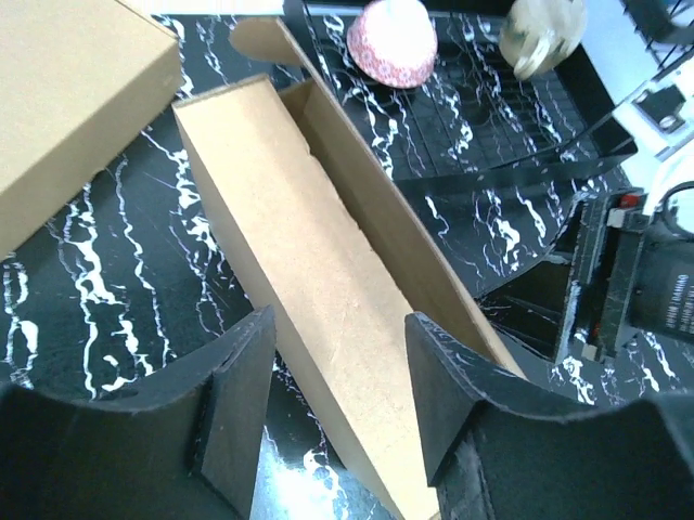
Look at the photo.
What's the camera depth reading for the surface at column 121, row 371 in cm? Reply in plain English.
The surface at column 121, row 371 has a depth from the camera of 34.4 cm.
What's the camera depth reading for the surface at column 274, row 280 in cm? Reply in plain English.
The surface at column 274, row 280 has a depth from the camera of 21.8 cm.
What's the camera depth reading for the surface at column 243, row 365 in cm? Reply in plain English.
The surface at column 243, row 365 has a depth from the camera of 9.8 cm.
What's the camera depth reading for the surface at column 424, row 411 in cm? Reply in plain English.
The surface at column 424, row 411 has a depth from the camera of 11.0 cm.
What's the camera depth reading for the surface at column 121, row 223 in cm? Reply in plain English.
The surface at column 121, row 223 has a depth from the camera of 38.5 cm.
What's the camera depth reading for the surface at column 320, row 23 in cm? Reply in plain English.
The surface at column 320, row 23 has a depth from the camera of 54.9 cm.
